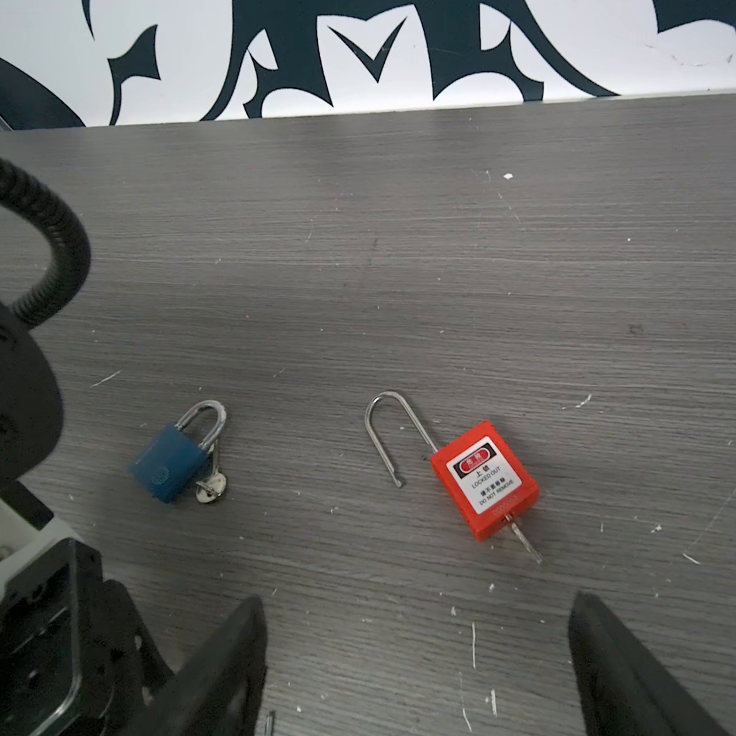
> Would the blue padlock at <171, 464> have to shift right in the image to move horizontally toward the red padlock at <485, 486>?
yes
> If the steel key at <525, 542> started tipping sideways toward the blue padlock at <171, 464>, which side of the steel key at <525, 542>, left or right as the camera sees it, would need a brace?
left
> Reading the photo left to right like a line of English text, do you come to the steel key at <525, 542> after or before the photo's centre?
after
